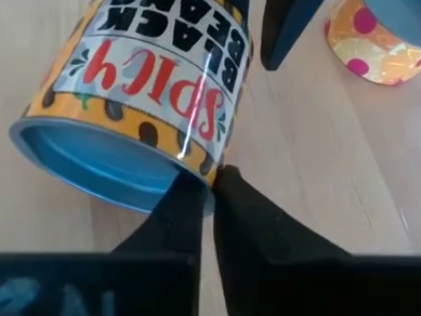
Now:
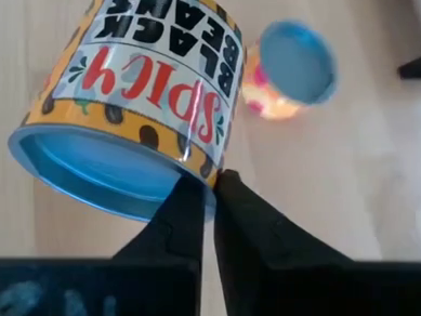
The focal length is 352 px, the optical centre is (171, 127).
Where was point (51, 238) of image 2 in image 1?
[110, 217]
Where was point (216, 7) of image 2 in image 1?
moved
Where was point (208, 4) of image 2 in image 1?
moved
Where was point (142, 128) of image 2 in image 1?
moved
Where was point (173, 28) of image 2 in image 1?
moved
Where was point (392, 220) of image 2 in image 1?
out of view
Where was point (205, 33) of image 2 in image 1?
moved
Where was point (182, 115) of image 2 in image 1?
moved
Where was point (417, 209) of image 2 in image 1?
out of view
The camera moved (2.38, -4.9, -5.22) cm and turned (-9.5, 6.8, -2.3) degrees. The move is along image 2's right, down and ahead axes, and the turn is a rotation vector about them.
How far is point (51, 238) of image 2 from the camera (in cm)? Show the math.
In image 1: (110, 217)
Lens distortion: small
Without the rotation = (110, 217) rotated by (9.5, -6.8, 2.3) degrees = (66, 155)
Disparity in y = 155 - 238 = -83 px
Pixels from centre = 155 - 127 = 28 px
Depth = (focal length * move down - pixels from centre * move ahead) / disparity = (352 * (-4.9) - 28 * (-5.22)) / (-83) = (-1724.8 - (-146.16)) / (-83) = -1578.64 / (-83) = 19.0 cm
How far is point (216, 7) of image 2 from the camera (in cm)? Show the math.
In image 1: it moved, so can't triangulate
Depth: about 10.5 cm
